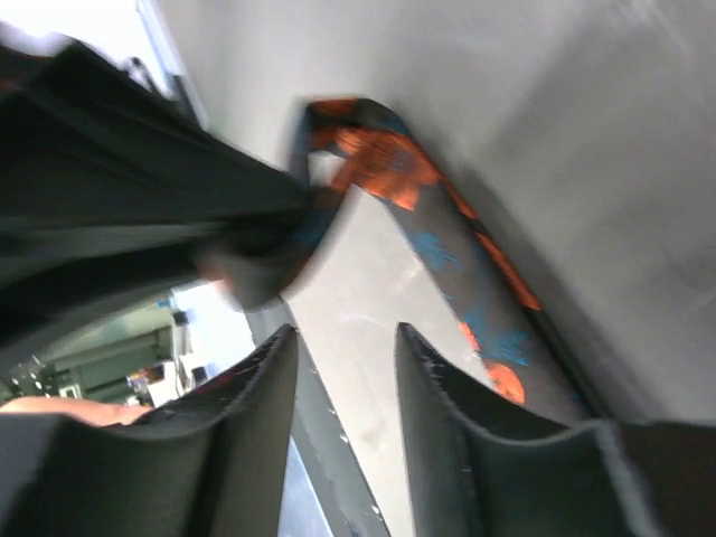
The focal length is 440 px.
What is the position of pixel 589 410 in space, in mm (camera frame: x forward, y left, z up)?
(137, -73, -44)

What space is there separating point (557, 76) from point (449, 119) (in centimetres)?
4.6

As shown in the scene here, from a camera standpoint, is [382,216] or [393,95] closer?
[393,95]

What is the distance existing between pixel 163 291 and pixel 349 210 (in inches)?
4.77

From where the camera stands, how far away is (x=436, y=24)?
15.7cm

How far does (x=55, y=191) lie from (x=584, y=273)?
149 millimetres

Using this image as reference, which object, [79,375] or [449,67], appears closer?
[449,67]

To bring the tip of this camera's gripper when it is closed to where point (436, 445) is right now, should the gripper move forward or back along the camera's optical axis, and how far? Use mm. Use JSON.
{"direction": "back", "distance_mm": 72}

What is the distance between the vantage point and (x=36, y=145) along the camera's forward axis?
0.385 feet

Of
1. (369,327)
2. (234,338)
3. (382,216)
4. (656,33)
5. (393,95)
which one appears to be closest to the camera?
(656,33)

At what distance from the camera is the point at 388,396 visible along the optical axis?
258mm

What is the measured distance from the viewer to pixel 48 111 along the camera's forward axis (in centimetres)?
11.5

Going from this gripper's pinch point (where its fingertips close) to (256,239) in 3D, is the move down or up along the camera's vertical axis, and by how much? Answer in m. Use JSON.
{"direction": "up", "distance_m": 0.030}

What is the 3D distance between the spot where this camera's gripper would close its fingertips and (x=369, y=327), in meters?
0.11

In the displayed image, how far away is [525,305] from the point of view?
0.15 metres

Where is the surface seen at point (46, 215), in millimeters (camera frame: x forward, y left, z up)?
(103, 74, 14)

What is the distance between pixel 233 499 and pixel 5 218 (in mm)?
82

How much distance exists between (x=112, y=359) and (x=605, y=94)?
16.638 feet

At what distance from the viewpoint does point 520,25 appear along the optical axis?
5.10 inches

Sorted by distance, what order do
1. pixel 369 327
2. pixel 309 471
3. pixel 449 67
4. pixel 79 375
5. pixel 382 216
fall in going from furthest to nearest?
1. pixel 79 375
2. pixel 309 471
3. pixel 369 327
4. pixel 382 216
5. pixel 449 67

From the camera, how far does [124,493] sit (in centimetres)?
4.1

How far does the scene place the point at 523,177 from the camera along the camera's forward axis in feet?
0.47

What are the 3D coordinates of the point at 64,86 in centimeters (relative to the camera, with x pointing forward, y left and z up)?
(12.3, 8.4, 5.3)

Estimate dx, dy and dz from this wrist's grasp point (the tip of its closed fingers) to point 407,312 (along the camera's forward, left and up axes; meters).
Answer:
(0.070, -0.029, 0.000)

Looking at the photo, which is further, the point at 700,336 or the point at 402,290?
the point at 402,290

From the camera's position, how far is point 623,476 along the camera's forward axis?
3.2cm

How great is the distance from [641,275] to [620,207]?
0.02 metres
